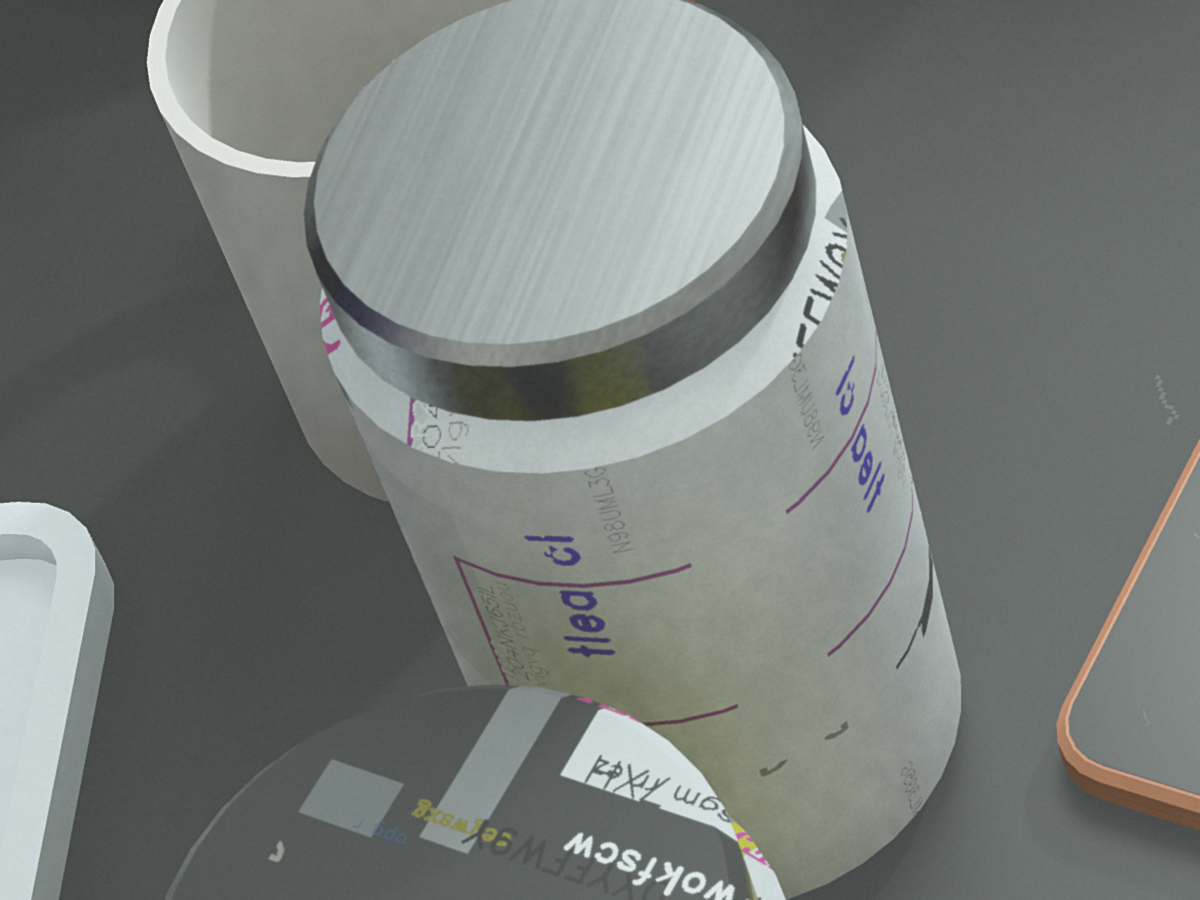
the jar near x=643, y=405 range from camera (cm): 46.2
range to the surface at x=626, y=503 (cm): 46.9
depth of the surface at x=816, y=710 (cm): 51.4
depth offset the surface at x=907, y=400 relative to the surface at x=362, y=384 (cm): 12.9
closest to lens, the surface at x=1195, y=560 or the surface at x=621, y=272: surface at x=621, y=272
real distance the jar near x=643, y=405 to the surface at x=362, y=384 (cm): 4.0
